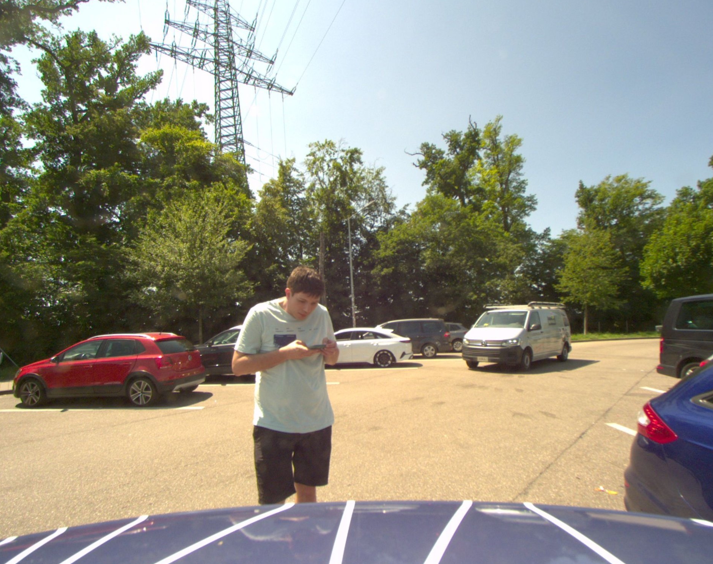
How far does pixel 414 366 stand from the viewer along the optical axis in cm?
1269

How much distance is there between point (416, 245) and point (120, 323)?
2357cm

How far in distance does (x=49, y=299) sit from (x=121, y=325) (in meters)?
4.10

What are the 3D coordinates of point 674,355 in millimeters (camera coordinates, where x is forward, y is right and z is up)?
(6803, 6296, -1475)

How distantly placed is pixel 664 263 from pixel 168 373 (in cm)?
3222

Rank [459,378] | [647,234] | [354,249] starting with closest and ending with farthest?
[459,378] → [354,249] → [647,234]

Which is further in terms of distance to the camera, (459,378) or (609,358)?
(609,358)

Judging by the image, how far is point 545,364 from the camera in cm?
1230

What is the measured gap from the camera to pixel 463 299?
1040 inches

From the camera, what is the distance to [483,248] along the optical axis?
2897cm

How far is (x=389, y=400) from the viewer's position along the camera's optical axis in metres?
7.21

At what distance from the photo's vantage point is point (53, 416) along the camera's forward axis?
257 inches

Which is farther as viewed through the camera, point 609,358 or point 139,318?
point 139,318

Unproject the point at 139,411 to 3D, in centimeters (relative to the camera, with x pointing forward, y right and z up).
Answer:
(639, -422, -251)

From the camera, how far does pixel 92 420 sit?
243 inches

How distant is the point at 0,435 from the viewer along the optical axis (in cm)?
538

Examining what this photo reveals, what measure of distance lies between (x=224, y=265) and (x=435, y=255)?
16.7 m

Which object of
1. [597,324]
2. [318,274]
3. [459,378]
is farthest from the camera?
[597,324]

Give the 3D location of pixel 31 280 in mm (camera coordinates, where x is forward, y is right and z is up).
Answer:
(13080, -12365, 36)

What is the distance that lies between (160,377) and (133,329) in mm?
16333

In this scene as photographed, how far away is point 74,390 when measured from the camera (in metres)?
6.65

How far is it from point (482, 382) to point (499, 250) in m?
22.3

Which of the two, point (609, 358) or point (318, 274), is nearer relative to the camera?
point (609, 358)
